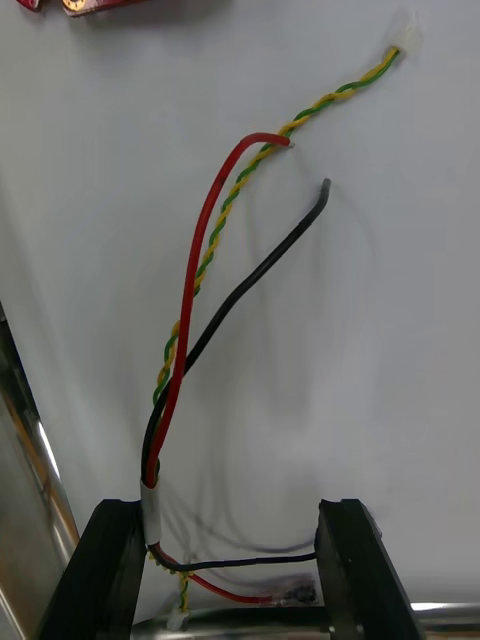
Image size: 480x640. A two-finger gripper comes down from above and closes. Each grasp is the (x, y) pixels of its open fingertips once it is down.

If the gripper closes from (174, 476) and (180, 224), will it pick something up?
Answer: Yes

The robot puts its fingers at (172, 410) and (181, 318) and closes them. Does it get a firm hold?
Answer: No

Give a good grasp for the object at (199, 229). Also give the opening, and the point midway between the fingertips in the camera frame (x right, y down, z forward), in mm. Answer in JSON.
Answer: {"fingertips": [[140, 323], [236, 346]], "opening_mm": 27, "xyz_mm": [-12, 4, 107]}

